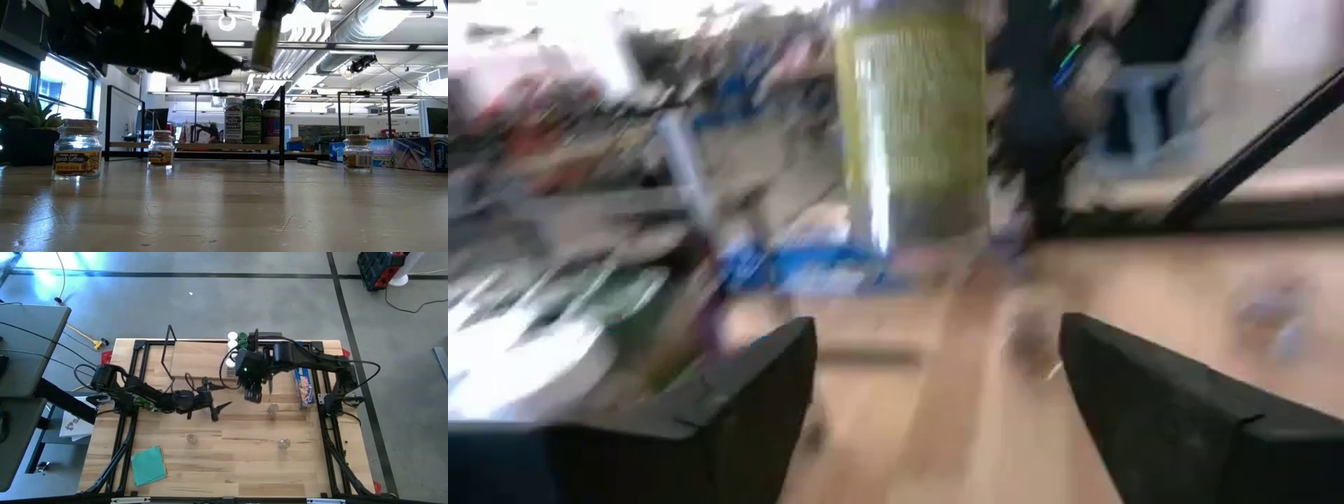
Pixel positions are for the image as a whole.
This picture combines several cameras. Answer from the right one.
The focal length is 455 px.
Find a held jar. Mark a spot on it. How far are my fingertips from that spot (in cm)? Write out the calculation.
Where the fingertips would meet: at (940, 335), depth: about 11.0 cm
Held jar: at (913, 127), depth: about 11.4 cm
Ahead = object depth - fingertip depth = 11.4 - 11.0 = 0.4 cm
Right of the fingertips: about -0.6 cm
Down from the fingertips: about -5.2 cm
Distance = sqrt(ahead^2 + right^2 + down^2) = sqrt(0.4^2 + (-0.6)^2 + (-5.2)^2) = 5.2 cm
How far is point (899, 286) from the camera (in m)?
0.495
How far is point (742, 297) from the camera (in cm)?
54.5
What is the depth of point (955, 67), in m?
0.113
